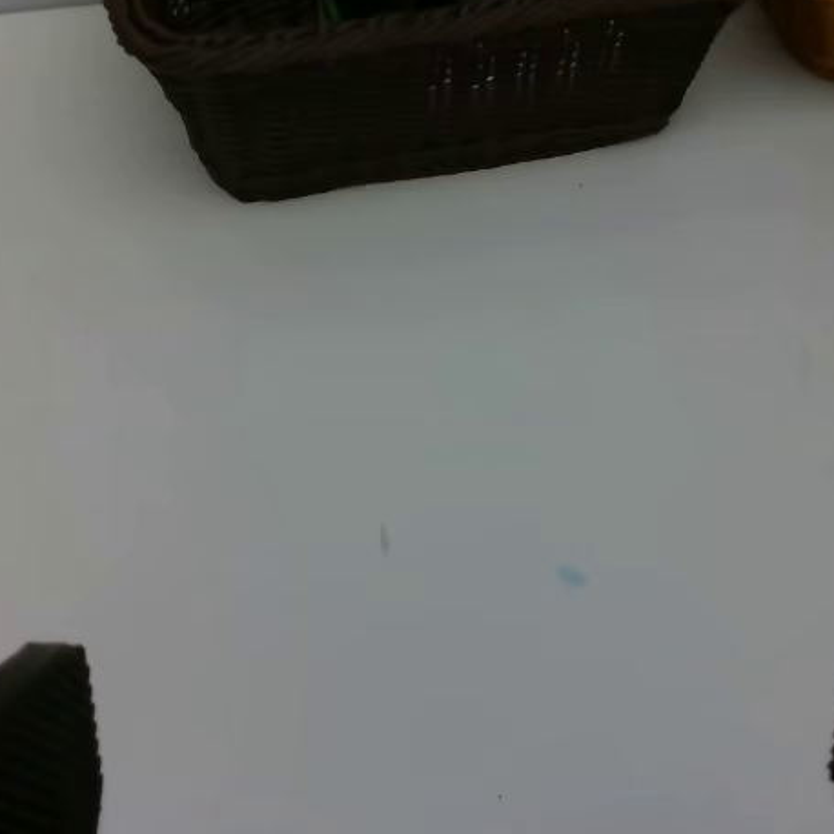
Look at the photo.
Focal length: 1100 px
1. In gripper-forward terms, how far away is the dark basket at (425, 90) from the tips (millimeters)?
417 millimeters
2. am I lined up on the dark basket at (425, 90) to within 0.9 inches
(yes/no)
yes
